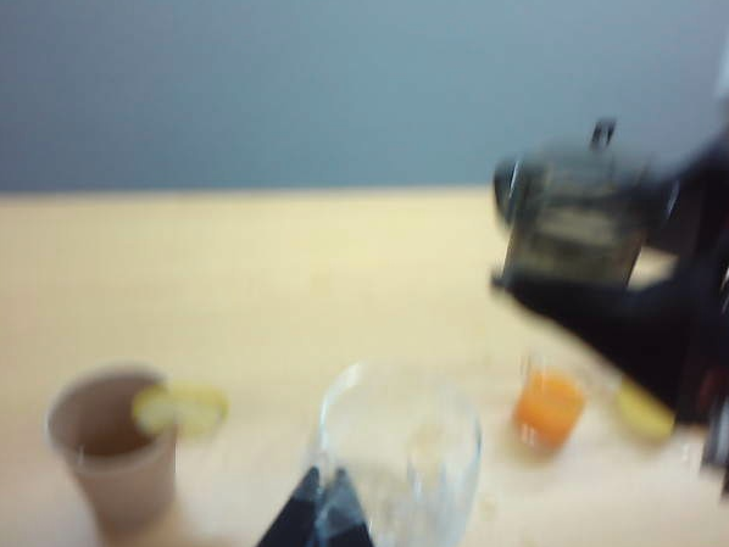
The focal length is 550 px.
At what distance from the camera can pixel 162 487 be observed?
363 millimetres

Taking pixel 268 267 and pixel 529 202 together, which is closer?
pixel 529 202

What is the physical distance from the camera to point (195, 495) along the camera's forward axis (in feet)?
1.307

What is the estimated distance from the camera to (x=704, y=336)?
16.9 centimetres

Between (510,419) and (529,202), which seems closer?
(529,202)

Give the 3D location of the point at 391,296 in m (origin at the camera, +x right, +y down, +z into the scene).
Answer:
(0.030, 0.025, 0.601)

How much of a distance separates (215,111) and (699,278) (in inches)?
53.25

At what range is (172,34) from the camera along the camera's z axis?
48.92 inches

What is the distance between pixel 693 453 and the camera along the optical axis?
1.559 ft

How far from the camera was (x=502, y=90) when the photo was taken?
5.011ft

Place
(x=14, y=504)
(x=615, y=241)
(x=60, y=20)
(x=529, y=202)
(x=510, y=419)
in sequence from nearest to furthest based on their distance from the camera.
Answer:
1. (x=615, y=241)
2. (x=529, y=202)
3. (x=14, y=504)
4. (x=510, y=419)
5. (x=60, y=20)

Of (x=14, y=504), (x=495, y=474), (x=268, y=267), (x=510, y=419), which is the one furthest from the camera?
(x=268, y=267)

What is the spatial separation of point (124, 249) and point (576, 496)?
0.507 meters

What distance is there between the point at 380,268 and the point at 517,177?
0.412 m

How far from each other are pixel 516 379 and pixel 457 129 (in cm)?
117.1

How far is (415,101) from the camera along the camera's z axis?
148.4 cm

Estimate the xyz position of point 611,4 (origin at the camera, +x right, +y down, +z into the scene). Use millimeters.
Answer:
(645, -704, 1432)

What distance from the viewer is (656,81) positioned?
1653 millimetres

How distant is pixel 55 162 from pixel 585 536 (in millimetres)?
1418

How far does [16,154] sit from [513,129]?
1.308 meters

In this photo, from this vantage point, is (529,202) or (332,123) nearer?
(529,202)

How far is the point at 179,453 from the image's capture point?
1.384ft

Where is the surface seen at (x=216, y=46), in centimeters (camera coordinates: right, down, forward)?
(-34.0, -52.1, 128.2)
